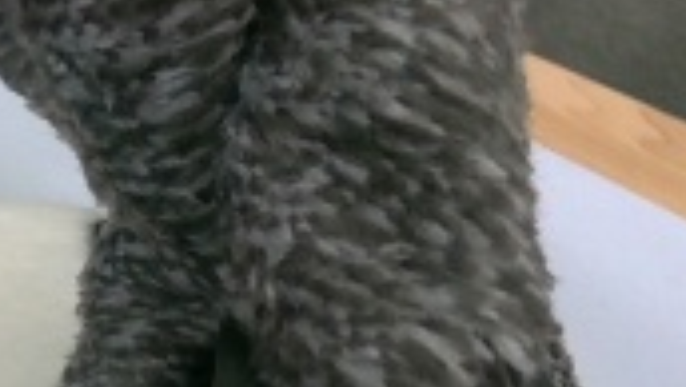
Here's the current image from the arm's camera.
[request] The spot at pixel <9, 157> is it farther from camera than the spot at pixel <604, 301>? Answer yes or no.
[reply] Yes.
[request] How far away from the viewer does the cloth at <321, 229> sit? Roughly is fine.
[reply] 8cm.
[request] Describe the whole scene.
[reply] A fuzzy, mottled dark grey item fills most of the view, with a deep fold or gap running down it. It lies against a pale bluish-white surface, with something cream-coloured at the left edge. At the upper right there is a strip of light wood with a dark grey area beyond it.
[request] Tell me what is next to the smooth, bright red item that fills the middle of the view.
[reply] The item filling the middle is fuzzy and dark grey rather than smooth and red, and it is next to a pale bluish-white surface.
